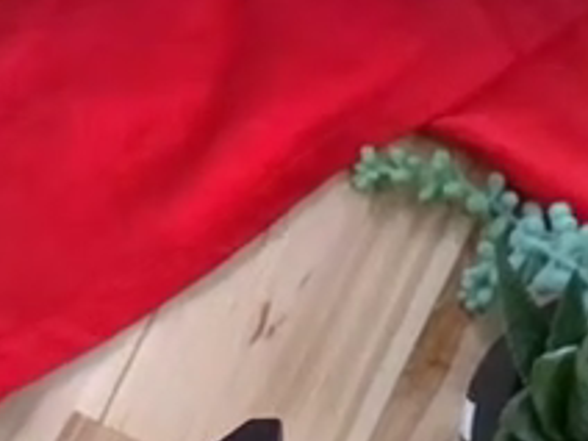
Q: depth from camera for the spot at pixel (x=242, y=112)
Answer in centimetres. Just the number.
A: 29.2
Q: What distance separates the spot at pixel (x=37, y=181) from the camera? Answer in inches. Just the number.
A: 10.5
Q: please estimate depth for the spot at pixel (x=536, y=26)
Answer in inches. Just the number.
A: 13.1
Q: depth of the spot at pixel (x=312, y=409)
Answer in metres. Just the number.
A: 0.288
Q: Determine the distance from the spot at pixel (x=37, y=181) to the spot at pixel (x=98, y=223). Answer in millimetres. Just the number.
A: 20
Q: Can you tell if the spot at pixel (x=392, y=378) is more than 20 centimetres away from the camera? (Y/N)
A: Y
